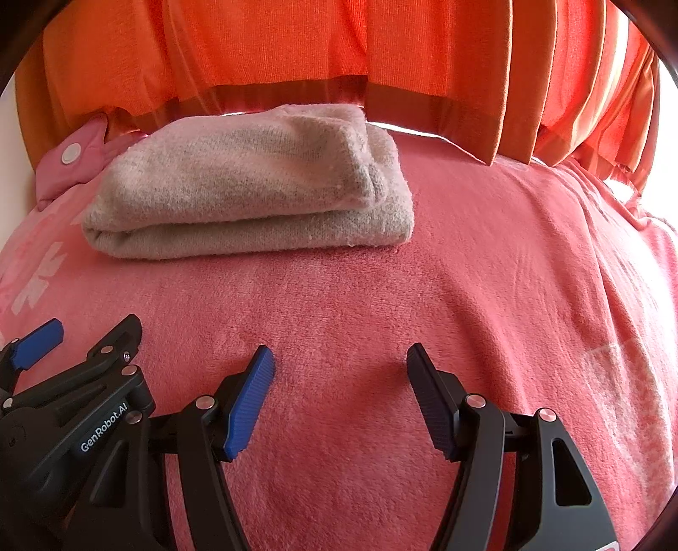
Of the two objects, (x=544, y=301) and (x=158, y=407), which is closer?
(x=158, y=407)

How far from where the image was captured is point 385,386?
0.119 m

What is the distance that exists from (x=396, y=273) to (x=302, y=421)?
10.3 centimetres

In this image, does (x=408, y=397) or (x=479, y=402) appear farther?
(x=408, y=397)

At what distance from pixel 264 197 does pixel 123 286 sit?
5.02 inches

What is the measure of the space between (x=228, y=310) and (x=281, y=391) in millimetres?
56

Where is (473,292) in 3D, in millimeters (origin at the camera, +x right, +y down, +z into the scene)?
(86, 5, 152)

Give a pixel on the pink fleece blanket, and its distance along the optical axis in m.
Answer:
(487, 276), 0.163 m

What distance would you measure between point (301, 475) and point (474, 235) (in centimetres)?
20.4

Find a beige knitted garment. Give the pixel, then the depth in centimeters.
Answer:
[254, 190], 13.9 centimeters

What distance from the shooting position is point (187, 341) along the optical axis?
12.5cm

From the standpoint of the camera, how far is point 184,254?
6.23 inches

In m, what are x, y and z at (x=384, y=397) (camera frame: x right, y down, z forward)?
(0.021, 0.054, 0.115)

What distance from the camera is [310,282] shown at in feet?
0.504

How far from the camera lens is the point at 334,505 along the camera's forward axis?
0.271ft

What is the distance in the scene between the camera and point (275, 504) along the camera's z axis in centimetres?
8.1

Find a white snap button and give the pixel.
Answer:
[71,156]

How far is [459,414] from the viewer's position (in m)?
0.073

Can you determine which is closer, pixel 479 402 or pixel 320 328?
pixel 479 402

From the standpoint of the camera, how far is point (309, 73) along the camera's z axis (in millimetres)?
346
